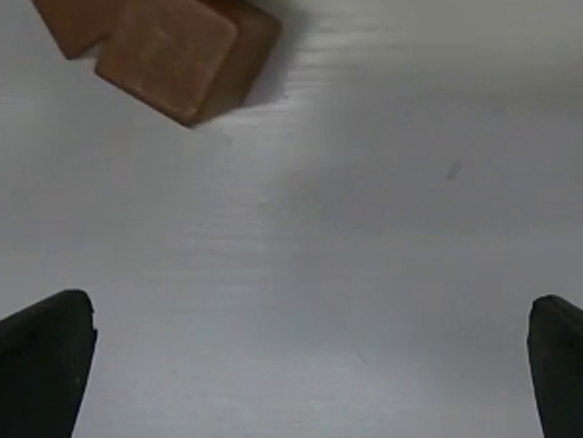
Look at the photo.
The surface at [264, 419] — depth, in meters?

0.254 meters

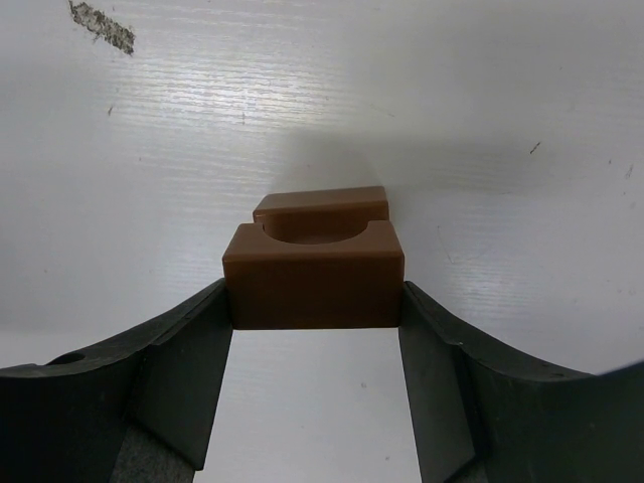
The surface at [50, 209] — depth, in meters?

0.210 meters

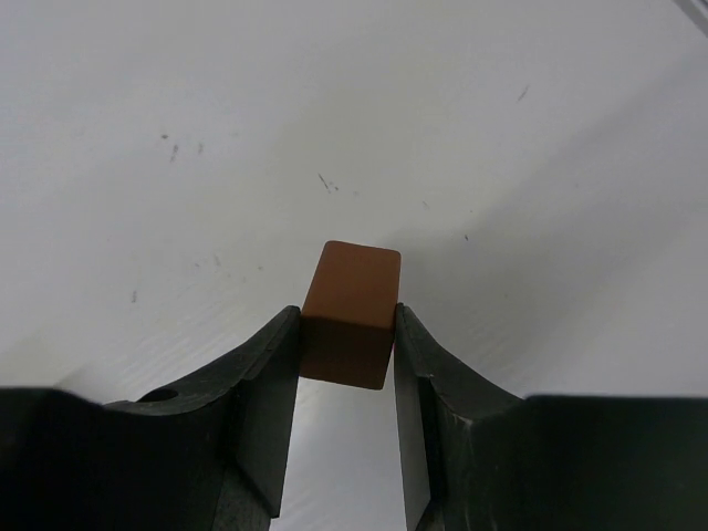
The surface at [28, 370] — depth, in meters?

0.216 meters

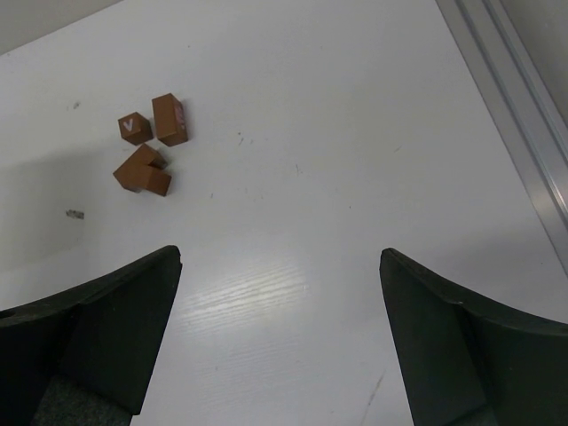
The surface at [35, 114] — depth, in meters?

0.529 meters

